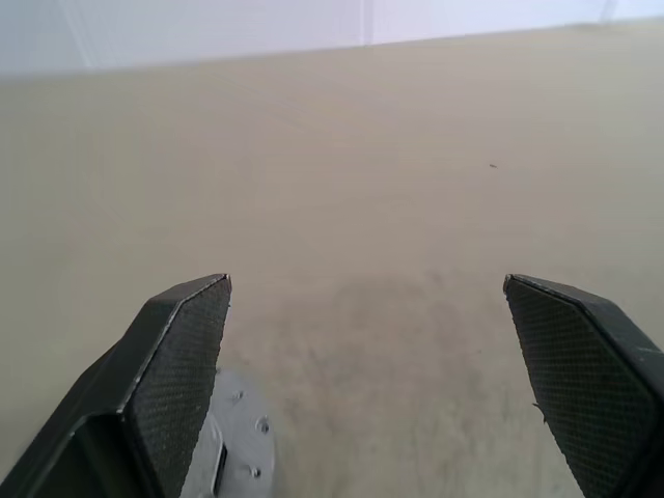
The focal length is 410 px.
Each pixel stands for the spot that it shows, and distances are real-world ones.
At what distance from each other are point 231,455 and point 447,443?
9.2 cm

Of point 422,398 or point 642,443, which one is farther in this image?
point 422,398

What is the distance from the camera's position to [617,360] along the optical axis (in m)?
0.064

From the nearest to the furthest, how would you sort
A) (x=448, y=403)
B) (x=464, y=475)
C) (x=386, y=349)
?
(x=464, y=475), (x=448, y=403), (x=386, y=349)

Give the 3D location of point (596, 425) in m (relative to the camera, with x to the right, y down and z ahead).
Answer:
(0.045, 0.030, 0.069)

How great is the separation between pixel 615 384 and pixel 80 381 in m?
0.083

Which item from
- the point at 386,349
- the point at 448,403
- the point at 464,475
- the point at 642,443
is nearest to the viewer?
the point at 642,443

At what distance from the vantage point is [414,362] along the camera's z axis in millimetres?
202

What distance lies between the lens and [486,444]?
0.559 ft

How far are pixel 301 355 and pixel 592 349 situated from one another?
0.507 feet

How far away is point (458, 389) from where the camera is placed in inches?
7.47

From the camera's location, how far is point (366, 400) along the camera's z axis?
0.615 feet

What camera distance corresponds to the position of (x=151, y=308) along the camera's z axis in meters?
0.075

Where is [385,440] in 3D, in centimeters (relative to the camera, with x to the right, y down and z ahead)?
(2.3, 8.2, 17.5)

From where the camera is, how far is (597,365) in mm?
69

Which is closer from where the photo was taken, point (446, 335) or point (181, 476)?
point (181, 476)

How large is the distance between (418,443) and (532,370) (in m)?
0.097

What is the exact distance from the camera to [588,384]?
0.071 metres

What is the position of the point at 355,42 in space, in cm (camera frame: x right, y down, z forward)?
(3.8, -35.2, 68.3)

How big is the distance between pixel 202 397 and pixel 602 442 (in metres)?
0.074

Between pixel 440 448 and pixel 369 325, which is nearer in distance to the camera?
pixel 440 448

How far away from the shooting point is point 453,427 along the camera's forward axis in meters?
0.176
